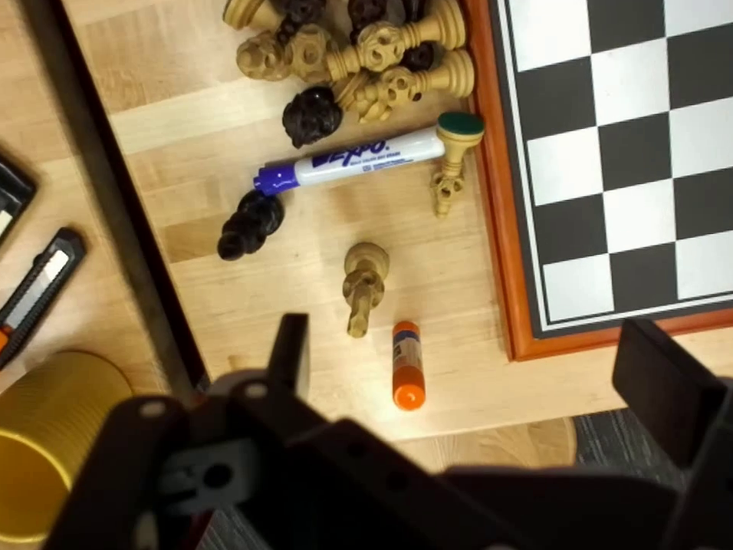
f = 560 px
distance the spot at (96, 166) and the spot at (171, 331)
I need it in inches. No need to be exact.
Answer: 6 in
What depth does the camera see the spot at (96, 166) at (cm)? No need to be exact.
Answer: 38 cm
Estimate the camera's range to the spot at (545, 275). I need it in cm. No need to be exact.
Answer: 35 cm
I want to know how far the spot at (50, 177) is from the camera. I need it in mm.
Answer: 375 mm
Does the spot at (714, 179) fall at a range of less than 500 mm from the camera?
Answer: yep
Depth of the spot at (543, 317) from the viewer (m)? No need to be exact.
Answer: 0.36 m
